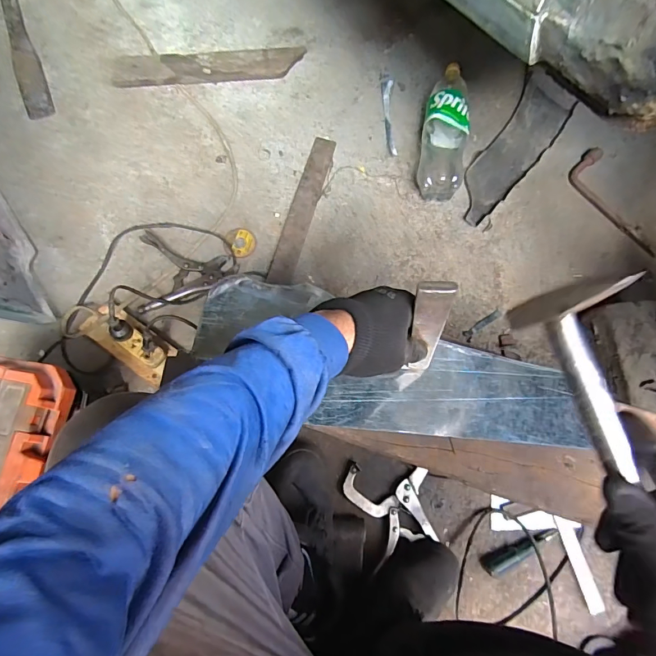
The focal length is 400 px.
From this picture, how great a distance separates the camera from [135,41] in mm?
1054

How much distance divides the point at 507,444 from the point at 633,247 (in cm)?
73.4

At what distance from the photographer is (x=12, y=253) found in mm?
794

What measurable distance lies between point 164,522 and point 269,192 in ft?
2.687

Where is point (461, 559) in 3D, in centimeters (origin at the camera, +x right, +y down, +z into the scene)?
(23.8, 41.7, 69.6)

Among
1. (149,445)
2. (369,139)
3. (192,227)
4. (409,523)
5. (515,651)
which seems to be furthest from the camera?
(369,139)

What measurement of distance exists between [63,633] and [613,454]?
0.334 metres

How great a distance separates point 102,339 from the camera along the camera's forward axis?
76.6 centimetres

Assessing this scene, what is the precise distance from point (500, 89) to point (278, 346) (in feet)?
3.552

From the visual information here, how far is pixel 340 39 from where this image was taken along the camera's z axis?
3.587 ft

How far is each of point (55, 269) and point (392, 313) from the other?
78.7cm

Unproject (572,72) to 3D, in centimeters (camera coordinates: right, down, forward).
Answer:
(27.0, -28.0, 48.8)

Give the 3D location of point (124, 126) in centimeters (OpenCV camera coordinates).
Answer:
(-47.9, -46.7, 96.4)

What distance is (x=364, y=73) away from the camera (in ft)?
3.473

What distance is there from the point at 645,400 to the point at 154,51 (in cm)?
132.7

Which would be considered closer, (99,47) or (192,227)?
(192,227)

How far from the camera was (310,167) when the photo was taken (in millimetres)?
955

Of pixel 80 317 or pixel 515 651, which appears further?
pixel 80 317

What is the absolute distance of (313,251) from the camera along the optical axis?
0.891m

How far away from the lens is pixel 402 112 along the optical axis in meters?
1.021

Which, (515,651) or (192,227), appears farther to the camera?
(192,227)

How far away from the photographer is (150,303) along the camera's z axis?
0.811 meters

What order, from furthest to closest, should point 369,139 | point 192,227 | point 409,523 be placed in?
1. point 369,139
2. point 192,227
3. point 409,523
